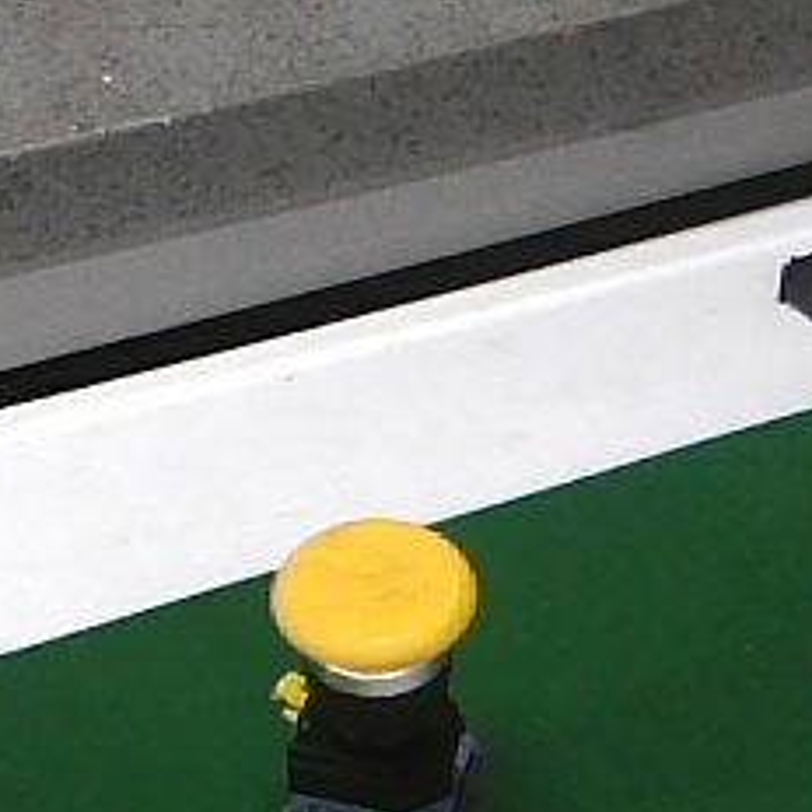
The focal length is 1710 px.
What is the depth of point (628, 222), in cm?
63.0
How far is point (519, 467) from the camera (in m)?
0.550
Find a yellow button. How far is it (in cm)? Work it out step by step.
Pixel: (376, 596)
Opposite edges: (271, 596), (474, 596)
Apparent size = 474 − 271 = 203 px
Actual size ≈ 3.7 cm
Distance from the camera = focal length × actual size / apparent size = 1710 × 3.7 / 203 = 31.2 cm
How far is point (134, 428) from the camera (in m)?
0.576
